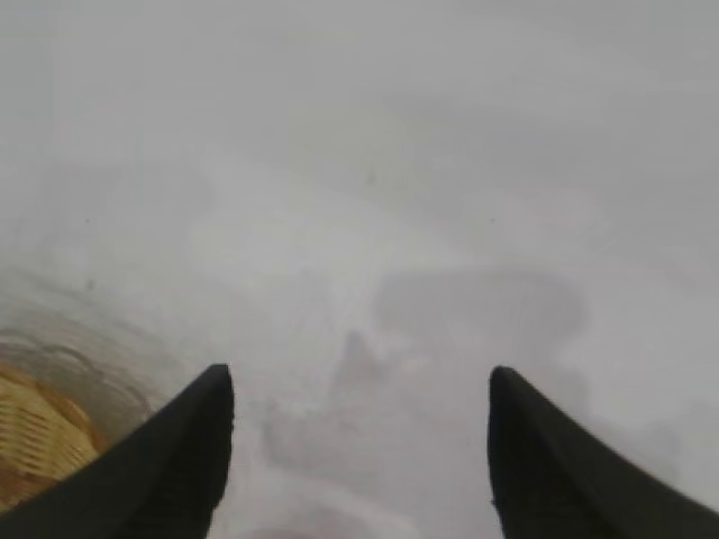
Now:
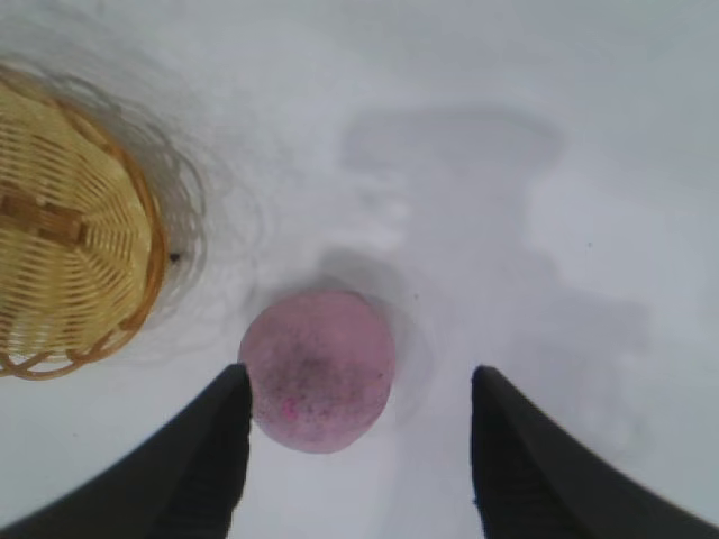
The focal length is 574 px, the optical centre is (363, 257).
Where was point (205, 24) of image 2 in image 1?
[182, 291]
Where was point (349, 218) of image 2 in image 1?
[320, 469]
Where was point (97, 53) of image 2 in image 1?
[85, 324]
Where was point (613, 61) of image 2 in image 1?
[555, 300]
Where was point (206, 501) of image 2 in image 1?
on the gripper
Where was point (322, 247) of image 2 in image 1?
[294, 502]
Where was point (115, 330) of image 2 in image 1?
out of view
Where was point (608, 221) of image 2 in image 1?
hidden
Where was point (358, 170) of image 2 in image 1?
[326, 418]
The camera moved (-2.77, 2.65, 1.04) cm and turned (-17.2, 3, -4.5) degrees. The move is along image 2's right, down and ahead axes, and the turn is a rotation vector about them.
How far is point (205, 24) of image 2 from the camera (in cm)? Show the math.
Match in image 1: (182, 291)
Lens distortion: small
Corrected for the turn = (182, 291) rotated by (17.2, -3, 4.5) degrees = (147, 98)
Disparity in y = 98 - 24 = 74 px
Pixels from centre = 98 - 257 = -159 px
Depth = (focal length * move down - pixels from centre * move ahead) / disparity = (574 * 2.65 - (-159) * 1.04) / 74 = (1521.1 - (-165.36)) / 74 = 1686.46 / 74 = 22.8 cm
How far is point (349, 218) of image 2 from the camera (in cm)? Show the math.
Match in image 1: (320, 469)
Lens distortion: small
Corrected for the turn = (320, 469) rotated by (17.2, -3, 4.5) degrees = (284, 284)
Disparity in y = 284 - 218 = 66 px
Pixels from centre = 284 - 257 = 27 px
Depth = (focal length * move down - pixels from centre * move ahead) / disparity = (574 * 2.65 - 27 * 1.04) / 66 = (1521.1 - 28.08) / 66 = 1493.02 / 66 = 22.6 cm
